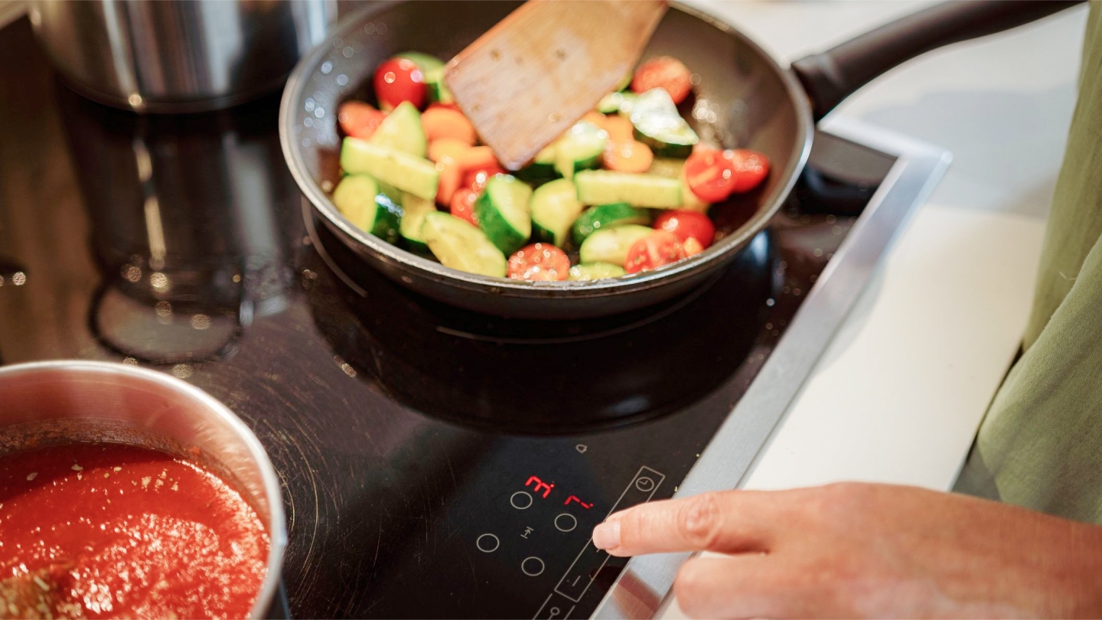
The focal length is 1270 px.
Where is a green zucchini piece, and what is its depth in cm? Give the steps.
Location: (627, 189)
Edges: (574, 182), (680, 193)
Apparent size = sqrt((680 - 574)**2 + (193 - 182)**2) = 107 px
Actual size ~ 5.5 cm
Depth = focal length * actual size / apparent size = 1270 * 5.5 / 107 = 65.3 cm
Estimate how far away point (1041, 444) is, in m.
0.546
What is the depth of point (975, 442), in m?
0.588
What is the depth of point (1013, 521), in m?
0.458
